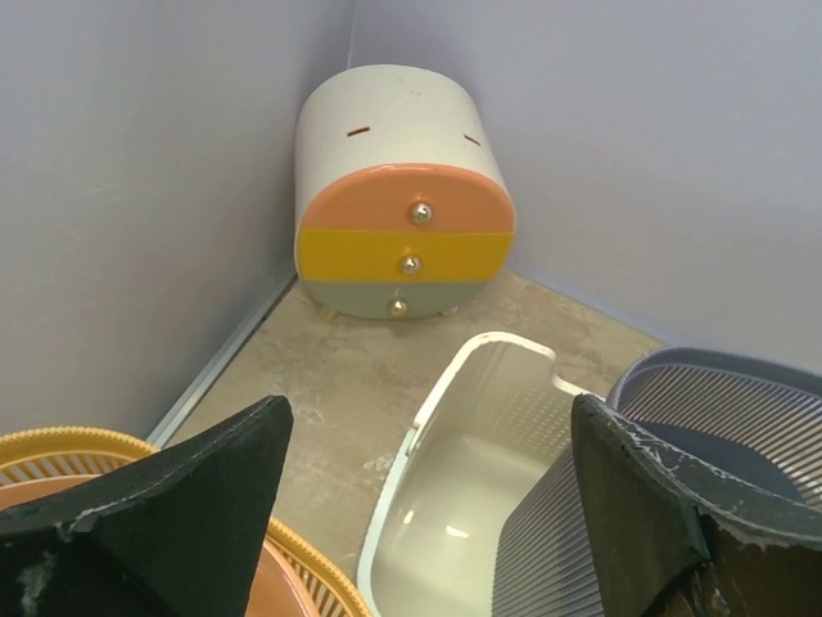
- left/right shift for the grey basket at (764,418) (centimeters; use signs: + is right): +24
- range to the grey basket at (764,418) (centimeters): 43
